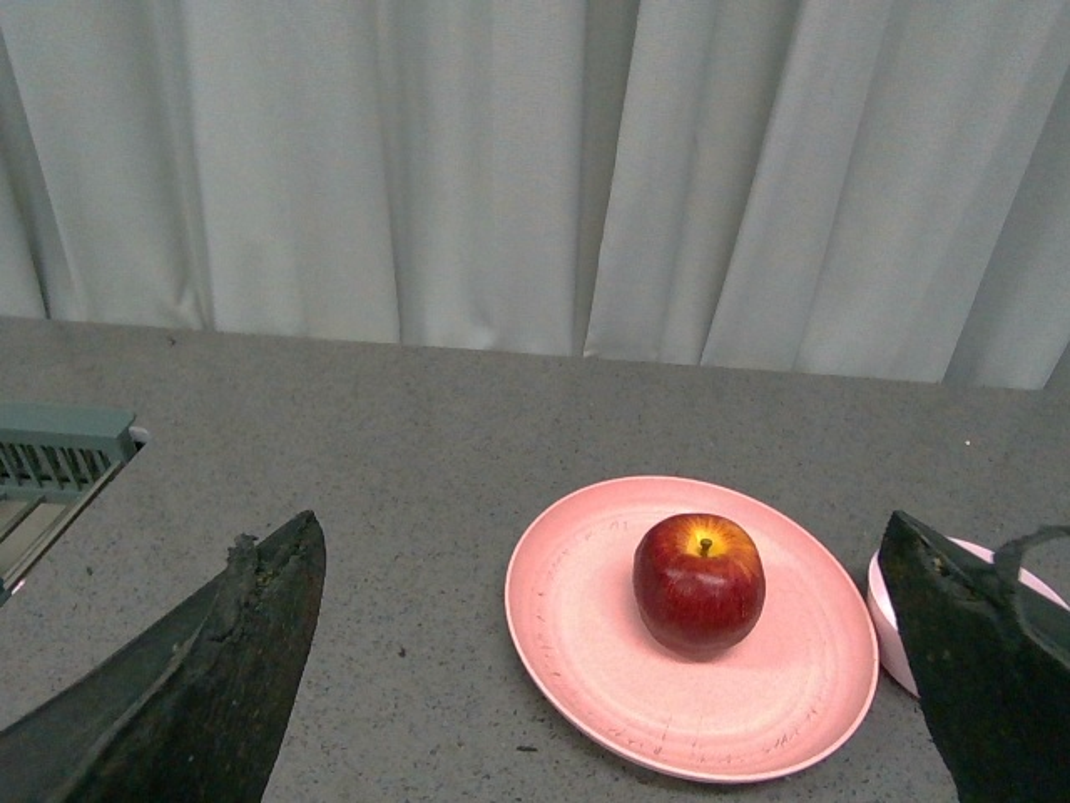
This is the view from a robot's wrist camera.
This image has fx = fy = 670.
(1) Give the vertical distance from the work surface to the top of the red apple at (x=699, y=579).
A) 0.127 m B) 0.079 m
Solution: B) 0.079 m
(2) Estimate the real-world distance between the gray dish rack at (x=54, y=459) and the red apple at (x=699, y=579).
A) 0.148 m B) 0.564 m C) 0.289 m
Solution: B) 0.564 m
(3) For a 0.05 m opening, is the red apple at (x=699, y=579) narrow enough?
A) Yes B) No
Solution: B) No
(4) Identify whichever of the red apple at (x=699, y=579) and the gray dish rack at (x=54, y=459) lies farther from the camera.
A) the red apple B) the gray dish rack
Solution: B) the gray dish rack
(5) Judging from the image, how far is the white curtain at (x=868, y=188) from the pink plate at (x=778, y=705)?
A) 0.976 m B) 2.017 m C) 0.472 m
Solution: C) 0.472 m
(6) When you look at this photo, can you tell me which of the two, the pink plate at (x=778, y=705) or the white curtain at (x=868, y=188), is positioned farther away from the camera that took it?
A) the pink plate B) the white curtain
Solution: B) the white curtain
